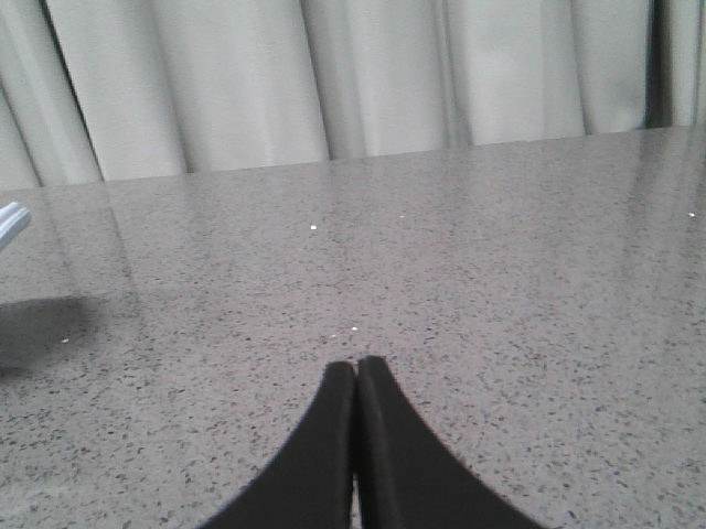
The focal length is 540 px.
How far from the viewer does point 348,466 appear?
7.6 centimetres

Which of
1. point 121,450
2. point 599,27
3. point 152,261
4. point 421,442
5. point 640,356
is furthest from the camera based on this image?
point 599,27

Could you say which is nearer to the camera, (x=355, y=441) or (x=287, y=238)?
(x=355, y=441)

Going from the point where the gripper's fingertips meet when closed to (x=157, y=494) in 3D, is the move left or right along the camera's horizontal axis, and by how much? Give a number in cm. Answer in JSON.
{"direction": "left", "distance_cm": 7.6}

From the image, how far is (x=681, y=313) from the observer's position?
0.921 ft

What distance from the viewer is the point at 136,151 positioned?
24.79 inches

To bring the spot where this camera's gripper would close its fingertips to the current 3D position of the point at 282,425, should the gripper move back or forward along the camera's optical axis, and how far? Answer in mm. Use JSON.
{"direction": "forward", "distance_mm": 115}

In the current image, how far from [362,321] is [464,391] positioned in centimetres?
8.1

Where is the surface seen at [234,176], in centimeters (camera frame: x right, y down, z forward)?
(-13.8, -8.6, 60.7)

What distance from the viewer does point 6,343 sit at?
1.053 feet

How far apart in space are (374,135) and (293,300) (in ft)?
1.131

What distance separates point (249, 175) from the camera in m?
0.606

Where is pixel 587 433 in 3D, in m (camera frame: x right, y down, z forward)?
(0.090, 0.070, 0.212)

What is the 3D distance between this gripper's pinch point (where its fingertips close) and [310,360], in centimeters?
16.0

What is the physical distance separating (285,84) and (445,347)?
42.2cm

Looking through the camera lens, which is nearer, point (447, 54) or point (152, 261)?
point (152, 261)

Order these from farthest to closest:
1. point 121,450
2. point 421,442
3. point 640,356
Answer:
point 640,356
point 121,450
point 421,442

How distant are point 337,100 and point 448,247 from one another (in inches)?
12.53

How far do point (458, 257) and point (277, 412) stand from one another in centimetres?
17.6

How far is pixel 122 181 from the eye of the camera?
2.084 ft

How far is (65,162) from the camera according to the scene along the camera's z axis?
0.637 metres

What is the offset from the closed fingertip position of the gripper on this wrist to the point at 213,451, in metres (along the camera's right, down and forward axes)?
(-0.060, 0.050, 0.106)

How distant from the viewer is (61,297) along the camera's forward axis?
14.59 inches

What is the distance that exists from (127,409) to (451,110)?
1.651 ft

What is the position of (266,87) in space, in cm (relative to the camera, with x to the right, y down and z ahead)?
(-10.1, -18.4, 60.2)

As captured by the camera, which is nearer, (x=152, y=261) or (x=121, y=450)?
(x=121, y=450)

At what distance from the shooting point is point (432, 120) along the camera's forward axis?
24.73 inches
